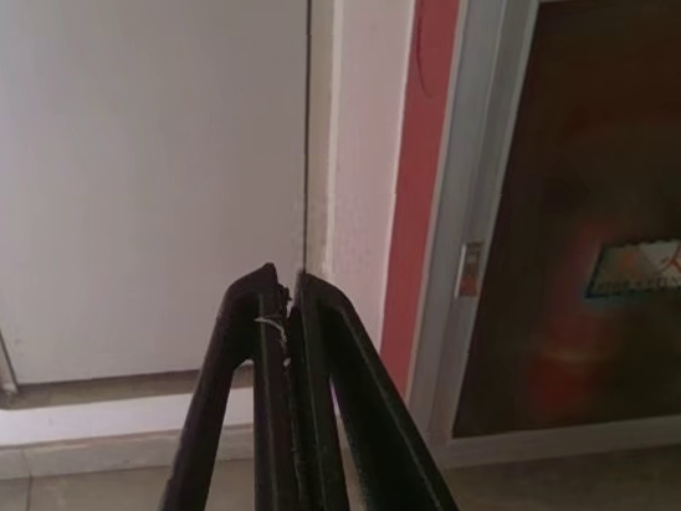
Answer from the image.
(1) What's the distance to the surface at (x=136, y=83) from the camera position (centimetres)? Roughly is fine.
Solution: 101 cm or so.
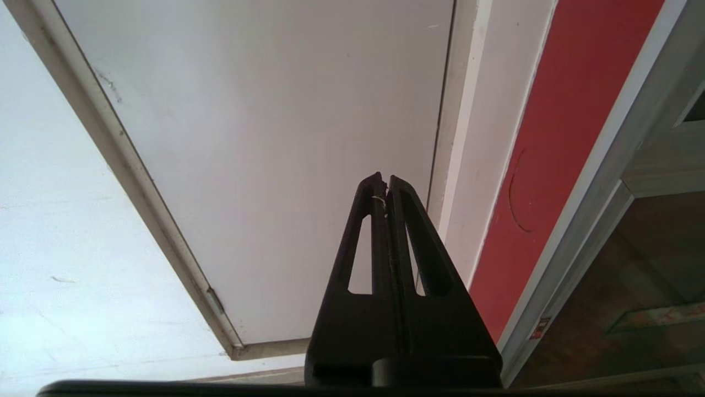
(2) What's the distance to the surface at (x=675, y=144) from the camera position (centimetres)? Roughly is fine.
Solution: 39 cm or so.
